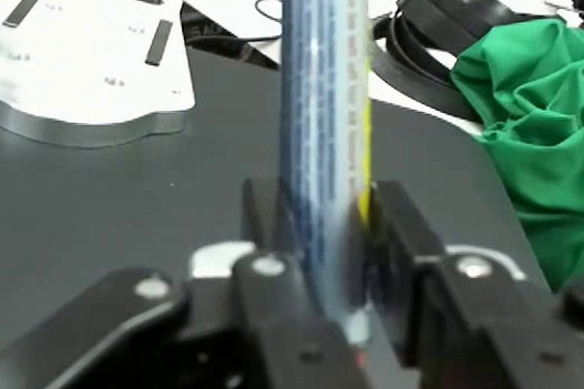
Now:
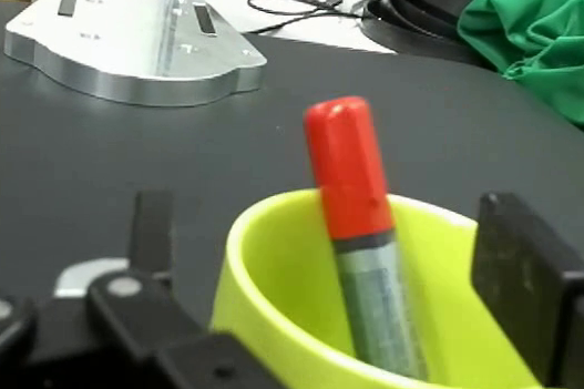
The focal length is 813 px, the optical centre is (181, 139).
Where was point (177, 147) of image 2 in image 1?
[50, 199]
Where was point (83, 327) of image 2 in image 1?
on the gripper
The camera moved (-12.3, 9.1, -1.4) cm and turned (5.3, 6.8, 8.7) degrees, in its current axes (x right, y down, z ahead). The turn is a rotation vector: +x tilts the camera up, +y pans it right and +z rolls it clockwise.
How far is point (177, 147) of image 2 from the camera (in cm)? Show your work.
Match in image 1: (50, 199)
Lens distortion: small
Corrected for the turn = (50, 199) rotated by (-5.3, -6.8, -8.7) degrees = (-36, 305)
Disparity in x = -36 - 177 = -213 px
Pixels from centre = -36 - 181 = -217 px
Depth = (focal length * move right - pixels from centre * move ahead) / disparity = (813 * (-12.3) - (-217) * (-1.4)) / (-213) = (-9999.9 - 303.8) / (-213) = -10303.7 / (-213) = 48.4 cm
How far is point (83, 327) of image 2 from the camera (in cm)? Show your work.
Match in image 1: it moves with the camera, so can't triangulate
Depth by eye ≈ 11.7 cm
